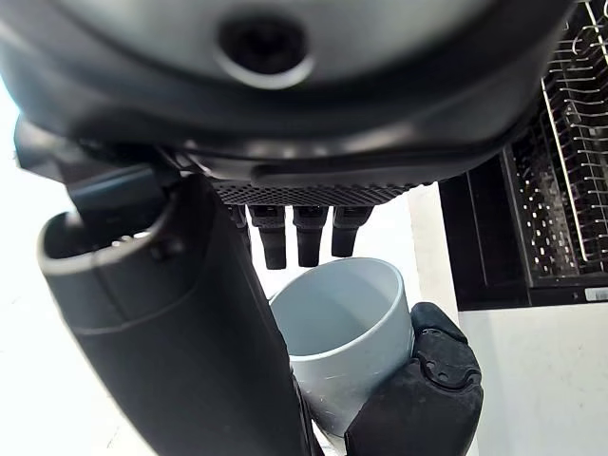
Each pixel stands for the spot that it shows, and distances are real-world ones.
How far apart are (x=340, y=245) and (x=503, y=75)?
0.13m

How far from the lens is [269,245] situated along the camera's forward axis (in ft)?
0.53

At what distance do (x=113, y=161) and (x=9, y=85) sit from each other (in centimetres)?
1.8

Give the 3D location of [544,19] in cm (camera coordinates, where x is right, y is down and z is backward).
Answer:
(3.5, -3.2, -4.1)

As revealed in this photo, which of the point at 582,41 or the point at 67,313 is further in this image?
the point at 582,41

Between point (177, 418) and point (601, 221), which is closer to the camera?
point (177, 418)

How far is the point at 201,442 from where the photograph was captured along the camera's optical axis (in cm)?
6.6

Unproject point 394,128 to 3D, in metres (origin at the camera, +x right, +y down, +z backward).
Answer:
(0.016, -0.020, -0.051)

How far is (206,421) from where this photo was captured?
0.209ft

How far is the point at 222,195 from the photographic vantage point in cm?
9.1

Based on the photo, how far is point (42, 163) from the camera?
0.159 feet

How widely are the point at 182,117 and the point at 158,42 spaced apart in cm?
1.0

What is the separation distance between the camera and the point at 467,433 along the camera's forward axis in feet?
0.36

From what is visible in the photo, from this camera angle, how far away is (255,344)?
0.07 metres

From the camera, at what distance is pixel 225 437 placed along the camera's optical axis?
0.224 ft

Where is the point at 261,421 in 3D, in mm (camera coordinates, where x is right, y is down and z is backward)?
(-11, 47, -74)

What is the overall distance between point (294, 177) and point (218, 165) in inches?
0.70

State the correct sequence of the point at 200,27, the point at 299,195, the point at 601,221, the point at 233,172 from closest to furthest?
the point at 200,27
the point at 233,172
the point at 299,195
the point at 601,221

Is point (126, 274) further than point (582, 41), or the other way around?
point (582, 41)

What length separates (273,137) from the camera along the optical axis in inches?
2.00

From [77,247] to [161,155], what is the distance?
22 millimetres

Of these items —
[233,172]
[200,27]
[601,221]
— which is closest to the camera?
[200,27]

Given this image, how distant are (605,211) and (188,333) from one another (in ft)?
1.84
